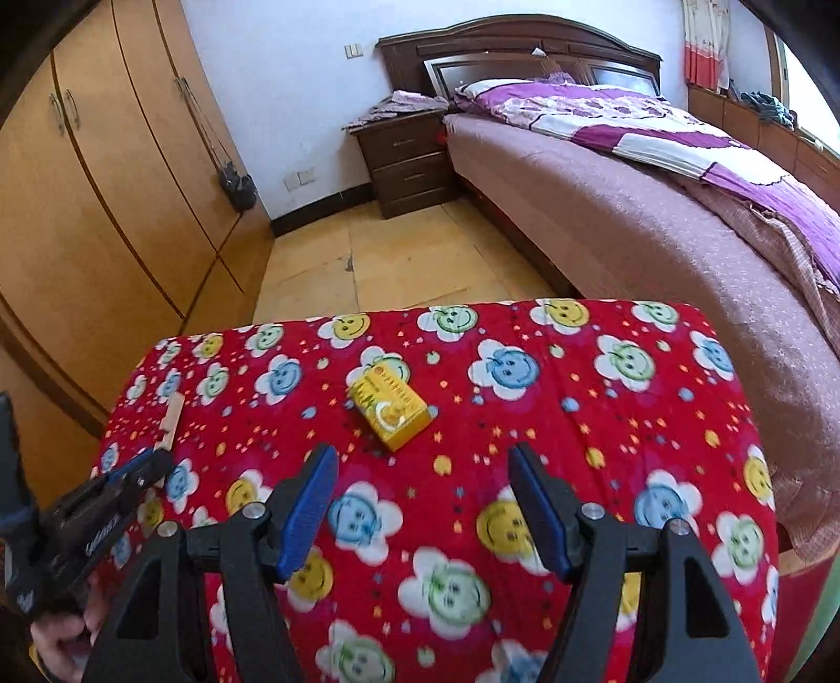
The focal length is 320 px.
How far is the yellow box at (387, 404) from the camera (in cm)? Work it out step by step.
Physical span ≈ 2.7 cm
Endpoints: (368, 421), (410, 386)
Span in the image = sqrt((410 - 368)^2 + (421 - 386)^2) = 55 px
Depth = focal length * physical span / span in the image = 320 * 2.7 / 55 = 15.7 cm
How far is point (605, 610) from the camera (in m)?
0.04
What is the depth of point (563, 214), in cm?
68.5
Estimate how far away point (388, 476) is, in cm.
15.2
